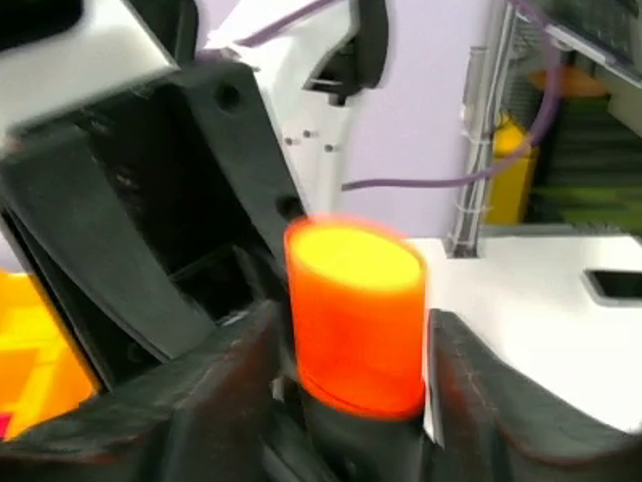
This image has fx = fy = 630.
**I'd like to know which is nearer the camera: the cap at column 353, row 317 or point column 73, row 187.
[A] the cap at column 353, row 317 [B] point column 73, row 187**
A

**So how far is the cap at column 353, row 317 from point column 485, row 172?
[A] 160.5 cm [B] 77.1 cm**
B

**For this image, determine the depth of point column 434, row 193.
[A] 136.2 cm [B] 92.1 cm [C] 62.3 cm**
B

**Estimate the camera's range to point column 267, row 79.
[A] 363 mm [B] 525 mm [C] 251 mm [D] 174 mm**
A

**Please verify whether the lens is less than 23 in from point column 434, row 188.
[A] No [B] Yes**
A

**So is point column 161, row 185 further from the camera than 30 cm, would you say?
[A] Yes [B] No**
B

